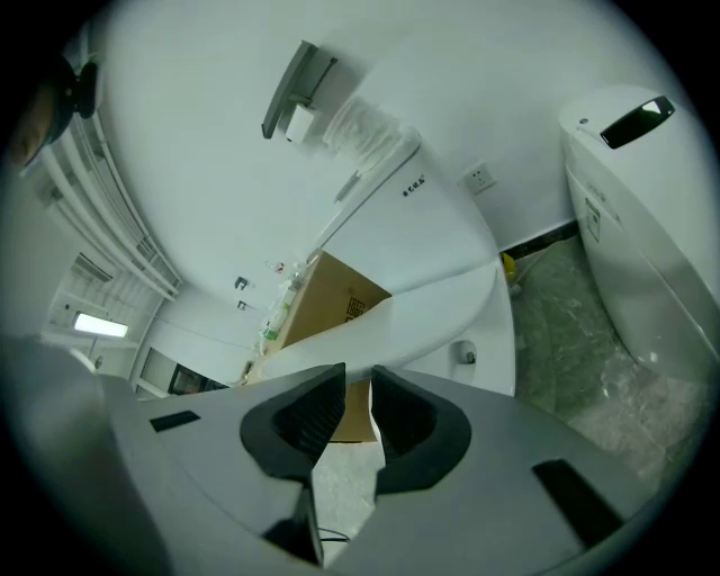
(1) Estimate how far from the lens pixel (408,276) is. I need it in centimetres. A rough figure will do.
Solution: 46 centimetres.
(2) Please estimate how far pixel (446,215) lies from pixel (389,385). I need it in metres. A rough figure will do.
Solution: 0.31 metres.
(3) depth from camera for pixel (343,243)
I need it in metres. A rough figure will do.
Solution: 0.42 metres.
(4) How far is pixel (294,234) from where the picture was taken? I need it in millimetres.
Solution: 855 millimetres.
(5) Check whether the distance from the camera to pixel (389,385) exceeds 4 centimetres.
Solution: Yep.
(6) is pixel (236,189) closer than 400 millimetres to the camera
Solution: Nope.
